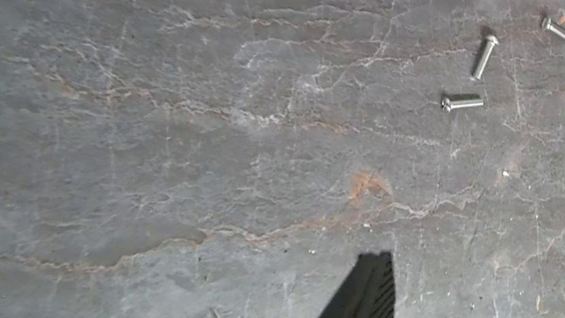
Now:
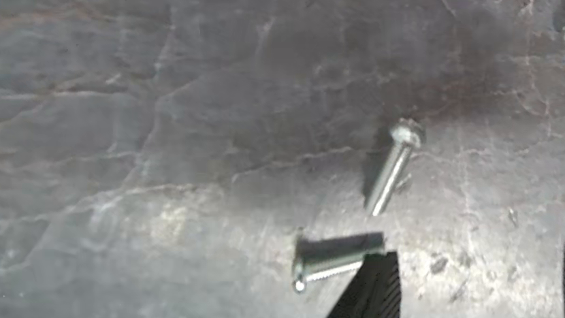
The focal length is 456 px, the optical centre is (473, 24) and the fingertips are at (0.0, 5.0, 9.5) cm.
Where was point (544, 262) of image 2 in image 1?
[553, 123]
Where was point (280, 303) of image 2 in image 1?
[433, 126]
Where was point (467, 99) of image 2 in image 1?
[514, 33]
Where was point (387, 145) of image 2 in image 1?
[484, 45]
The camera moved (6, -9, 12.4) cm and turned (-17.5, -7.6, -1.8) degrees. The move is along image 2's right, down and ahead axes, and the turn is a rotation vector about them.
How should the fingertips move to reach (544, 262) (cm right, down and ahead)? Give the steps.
Match in image 1: (553, 123)
Lens distortion: small
Without the rotation = (553, 123) rotated by (17.5, 7.6, 1.8) degrees = (614, -14)
Disparity in y = -14 − 262 = -276 px
Pixels from centre = -14 − 24 = -38 px
Depth = (focal length × move down − pixels from centre × move ahead) ÷ disparity = (456 × (-9) − (-38) × 12.4) ÷ (-276) = (-4104 − (-471.2)) ÷ (-276) = -3632.8 ÷ (-276) = 13.2 cm
Right of the camera ≈ 2.0 cm
Down from the camera ≈ 6.5 cm
From the fingertips = (right, down, depth) − fingertips = (2.0, 6.5, 13.2) − (0.0, 5.0, 9.5) = (2.0, 1.5, 3.7) cm
Would the fingertips close on that exact spot? no
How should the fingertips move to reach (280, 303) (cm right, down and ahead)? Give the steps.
Match in image 1: (433, 126)
Lens distortion: small
Without the rotation = (433, 126) rotated by (17.5, 7.6, 1.8) degrees = (493, -16)
Disparity in y = -16 − 303 = -319 px
Pixels from centre = -16 − 24 = -40 px
Depth = (focal length × move down − pixels from centre × move ahead) ÷ disparity = (456 × (-9) − (-40) × 12.4) ÷ (-319) = (-4104 − (-496)) ÷ (-319) = -3608 ÷ (-319) = 11.3 cm
Right of the camera ≈ -4.8 cm
Down from the camera ≈ 6.5 cm
From the fingertips = (right, down, depth) − fingertips = (-4.8, 6.5, 11.3) − (0.0, 5.0, 9.5) = (-4.8, 1.5, 1.8) cm
Would the fingertips close on that exact spot? no
